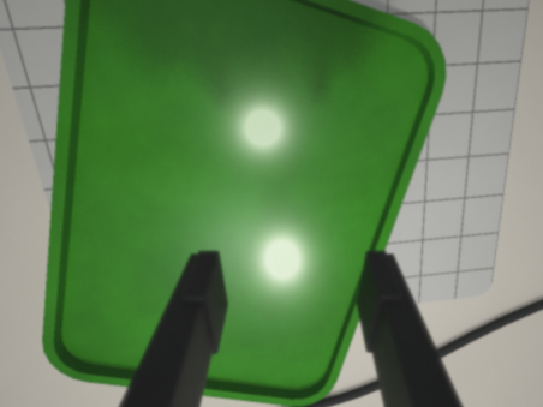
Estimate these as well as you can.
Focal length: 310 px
Q: farther from camera: the spot at (70, 367) than the tray located at (232, 167)?
A: Yep
Q: Can you tell if the spot at (143, 244) is more than 300 mm away from the camera?
A: Nope
Q: is the spot at (173, 264) closer than 400 mm to the camera
A: Yep
